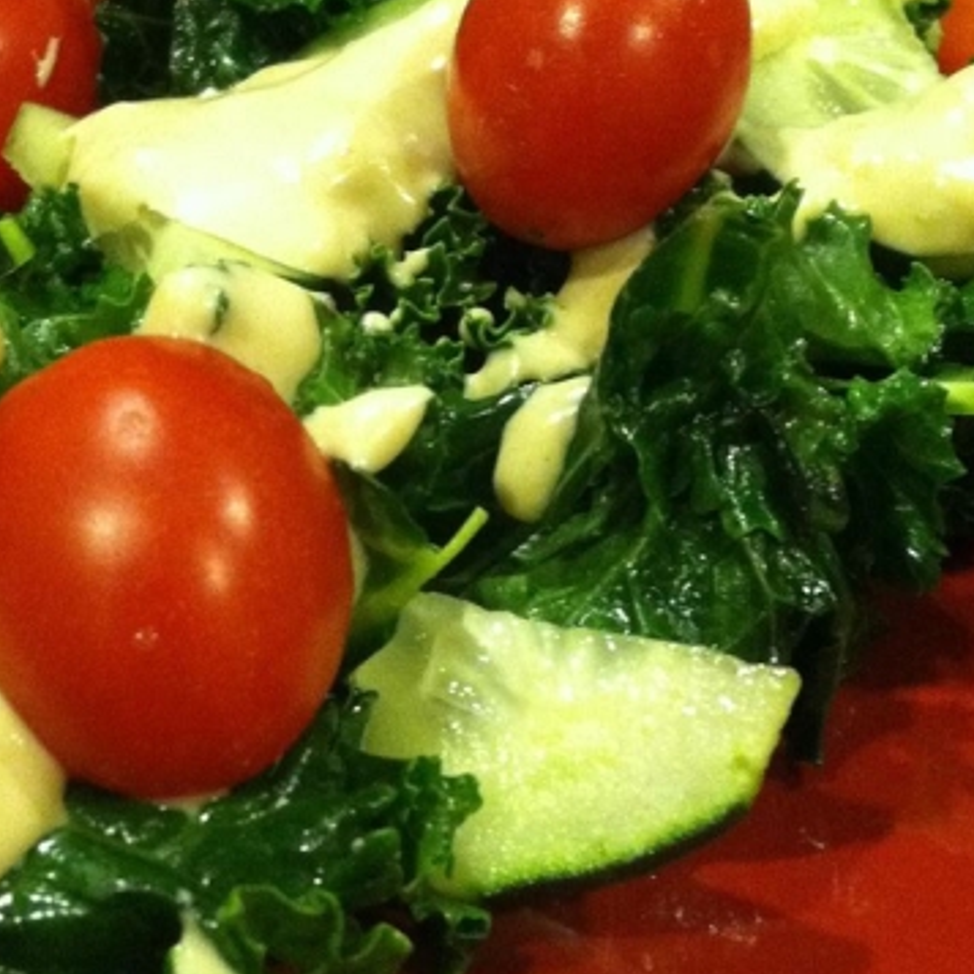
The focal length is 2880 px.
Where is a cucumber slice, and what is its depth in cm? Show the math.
Location: (571, 738)
Edges: (353, 677), (762, 765)
Apparent size = sqrt((762 - 353)**2 + (765 - 677)**2) = 418 px
Real size ~ 2.7 cm
Distance from the camera = focal length * real size / apparent size = 2880 * 2.7 / 418 = 18.6 cm
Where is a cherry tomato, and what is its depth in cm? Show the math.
Location: (148, 566)
Edges: (83, 347), (214, 789)
Apparent size = sqrt((214 - 83)**2 + (789 - 347)**2) = 461 px
Real size ~ 2.8 cm
Distance from the camera = focal length * real size / apparent size = 2880 * 2.8 / 461 = 17.5 cm
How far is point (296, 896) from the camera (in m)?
0.170
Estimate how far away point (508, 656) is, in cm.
18.9
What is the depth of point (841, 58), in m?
0.215
